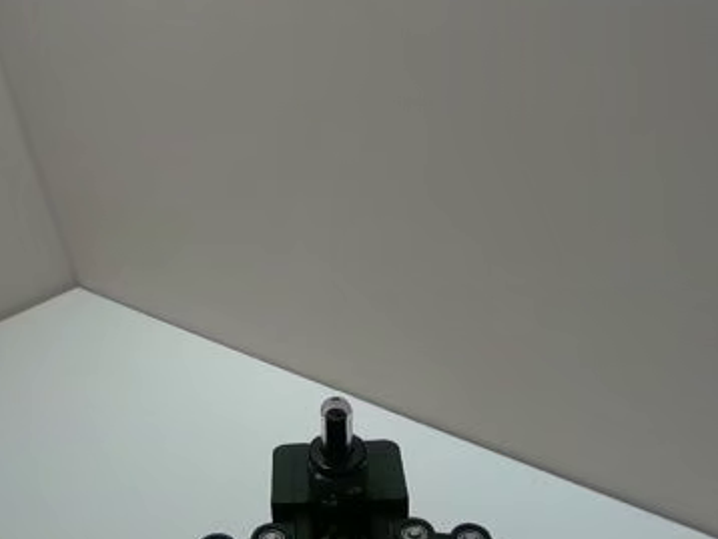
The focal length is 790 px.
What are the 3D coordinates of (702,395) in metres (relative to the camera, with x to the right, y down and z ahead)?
(0.162, 0.059, 0.385)

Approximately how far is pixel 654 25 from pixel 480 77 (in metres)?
0.095

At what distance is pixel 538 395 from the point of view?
46.6 centimetres

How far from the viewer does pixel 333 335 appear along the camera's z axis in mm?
593

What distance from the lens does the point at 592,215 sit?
0.385 meters

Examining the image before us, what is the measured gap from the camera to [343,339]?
1.917ft

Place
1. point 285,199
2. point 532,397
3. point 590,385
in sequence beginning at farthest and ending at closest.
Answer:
point 285,199 > point 532,397 > point 590,385

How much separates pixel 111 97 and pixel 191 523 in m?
0.375

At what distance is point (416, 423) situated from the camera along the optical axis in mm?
556

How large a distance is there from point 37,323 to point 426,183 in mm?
536

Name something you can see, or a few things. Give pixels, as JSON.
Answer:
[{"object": "pen", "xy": [331, 417]}]

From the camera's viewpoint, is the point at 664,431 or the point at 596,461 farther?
the point at 596,461

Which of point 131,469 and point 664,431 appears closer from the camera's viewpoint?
point 664,431

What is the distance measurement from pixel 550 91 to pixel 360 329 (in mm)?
247

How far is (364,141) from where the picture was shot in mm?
479

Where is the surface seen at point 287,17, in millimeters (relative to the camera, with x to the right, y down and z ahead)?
(-44, -155, 476)

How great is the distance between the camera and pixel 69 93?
0.739 m

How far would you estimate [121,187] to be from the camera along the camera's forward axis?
0.742m
